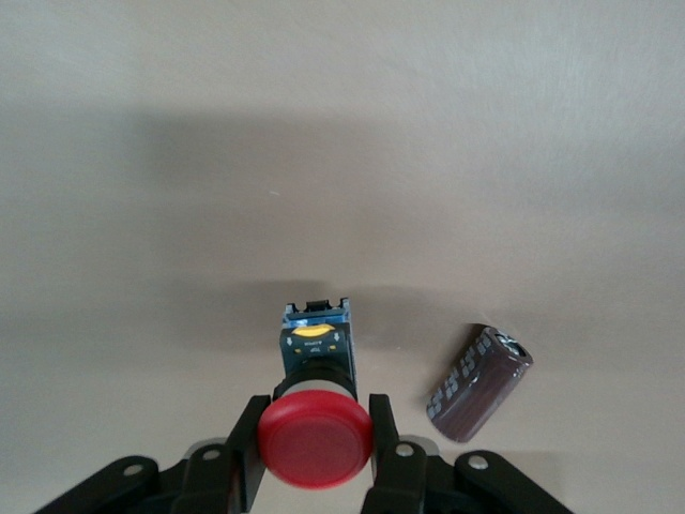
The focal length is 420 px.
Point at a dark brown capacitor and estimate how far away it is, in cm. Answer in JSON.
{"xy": [493, 363], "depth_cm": 21.5}
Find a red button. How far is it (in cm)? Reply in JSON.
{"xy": [315, 436], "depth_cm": 13.1}
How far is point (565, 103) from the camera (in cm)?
19.3
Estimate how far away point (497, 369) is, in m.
0.214
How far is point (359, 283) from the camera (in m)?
0.226
